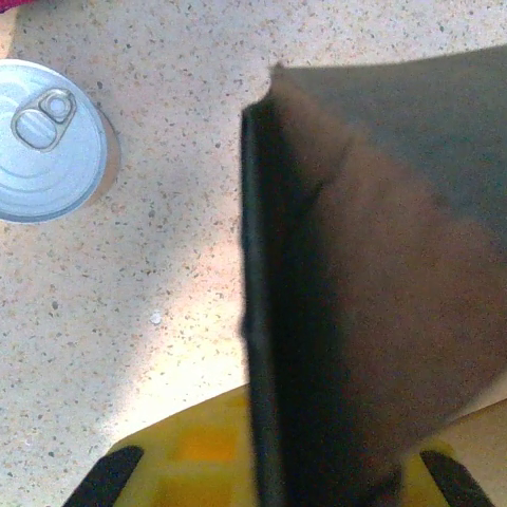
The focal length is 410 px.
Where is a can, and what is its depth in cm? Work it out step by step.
Location: (29, 152)
Edges: (27, 61), (27, 222)
Size in the image = 222 - 61 = 161 px
True size ≈ 7.4 cm
Distance = focal length * true size / size in the image = 410 * 7.4 / 161 = 18.8 cm
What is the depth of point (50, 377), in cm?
27.0
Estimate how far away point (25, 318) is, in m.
0.261
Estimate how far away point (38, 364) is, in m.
0.267
